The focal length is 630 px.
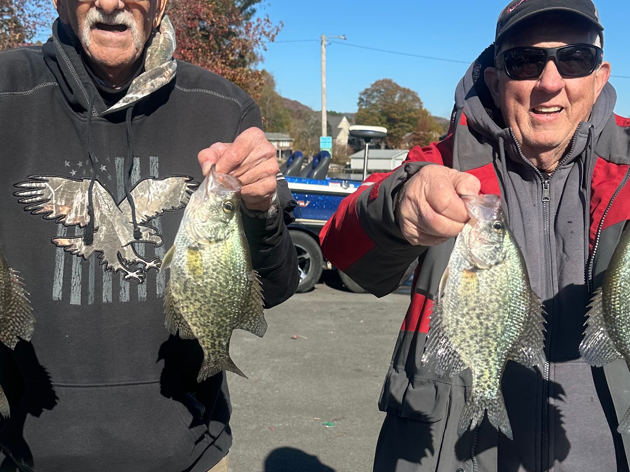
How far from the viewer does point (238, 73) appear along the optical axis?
17709 millimetres

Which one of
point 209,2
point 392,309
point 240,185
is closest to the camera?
point 240,185

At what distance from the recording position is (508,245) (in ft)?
7.00

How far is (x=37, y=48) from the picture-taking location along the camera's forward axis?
2.76 metres

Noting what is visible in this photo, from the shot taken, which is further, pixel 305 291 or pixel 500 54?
pixel 305 291

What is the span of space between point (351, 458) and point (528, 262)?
3332 mm

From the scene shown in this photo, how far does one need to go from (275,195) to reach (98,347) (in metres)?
0.90

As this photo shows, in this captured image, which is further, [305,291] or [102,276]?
[305,291]

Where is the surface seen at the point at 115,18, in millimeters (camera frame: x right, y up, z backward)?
(-810, 882, -2520)

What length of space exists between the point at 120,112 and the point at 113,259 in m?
0.61

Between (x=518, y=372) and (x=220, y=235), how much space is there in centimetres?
126

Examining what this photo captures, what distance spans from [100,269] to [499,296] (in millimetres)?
1504

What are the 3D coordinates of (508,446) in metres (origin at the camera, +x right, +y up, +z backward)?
(0.73, -0.80, -2.41)

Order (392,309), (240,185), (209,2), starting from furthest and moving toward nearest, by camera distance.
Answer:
(209,2)
(392,309)
(240,185)

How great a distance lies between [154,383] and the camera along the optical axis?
8.24ft

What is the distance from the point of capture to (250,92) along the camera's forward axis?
65.9 feet

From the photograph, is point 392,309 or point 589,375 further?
point 392,309

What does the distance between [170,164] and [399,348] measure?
1206 mm

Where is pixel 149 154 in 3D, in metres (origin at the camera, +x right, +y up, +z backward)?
(-0.69, 0.34, -2.60)

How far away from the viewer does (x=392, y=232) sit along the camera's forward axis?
230cm

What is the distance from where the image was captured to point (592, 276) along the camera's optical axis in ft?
7.76

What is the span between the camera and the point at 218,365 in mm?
2353

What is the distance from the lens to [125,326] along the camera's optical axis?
2.47m
